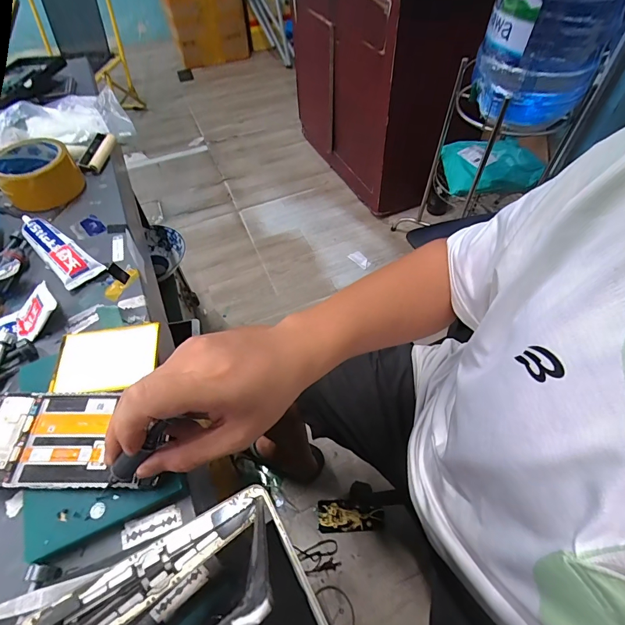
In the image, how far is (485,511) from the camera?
12.06 inches

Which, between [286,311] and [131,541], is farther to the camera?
[286,311]

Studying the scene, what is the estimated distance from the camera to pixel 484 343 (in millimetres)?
297

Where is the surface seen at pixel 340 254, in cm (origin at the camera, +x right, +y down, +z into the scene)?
(10.9, -22.7, 144.2)

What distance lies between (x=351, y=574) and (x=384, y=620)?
104 mm

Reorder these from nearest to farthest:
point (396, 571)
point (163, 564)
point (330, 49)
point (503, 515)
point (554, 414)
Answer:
point (554, 414)
point (163, 564)
point (503, 515)
point (396, 571)
point (330, 49)

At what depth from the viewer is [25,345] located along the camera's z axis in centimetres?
35.2

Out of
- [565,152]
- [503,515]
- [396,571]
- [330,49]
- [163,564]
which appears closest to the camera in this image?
[163,564]

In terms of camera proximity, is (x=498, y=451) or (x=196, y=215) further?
(x=196, y=215)

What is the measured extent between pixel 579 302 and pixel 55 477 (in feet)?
1.22

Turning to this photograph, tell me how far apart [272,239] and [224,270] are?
0.25 m

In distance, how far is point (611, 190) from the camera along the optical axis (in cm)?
20.1

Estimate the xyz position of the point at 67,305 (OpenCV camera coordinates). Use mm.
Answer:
(-261, -7, 396)

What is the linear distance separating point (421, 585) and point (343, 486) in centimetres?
26.3

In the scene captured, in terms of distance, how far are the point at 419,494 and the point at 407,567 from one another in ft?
1.89

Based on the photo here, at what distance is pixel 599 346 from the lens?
0.649 ft

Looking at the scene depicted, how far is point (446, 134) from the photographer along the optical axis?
1.12m

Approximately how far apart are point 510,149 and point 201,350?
49.59 inches

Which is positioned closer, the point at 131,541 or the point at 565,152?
the point at 131,541

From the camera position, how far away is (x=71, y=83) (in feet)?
2.31

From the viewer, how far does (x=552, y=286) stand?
9.20 inches

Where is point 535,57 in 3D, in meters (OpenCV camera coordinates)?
(0.504, -0.575, 0.841)

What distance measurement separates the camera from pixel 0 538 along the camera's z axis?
27.1 centimetres
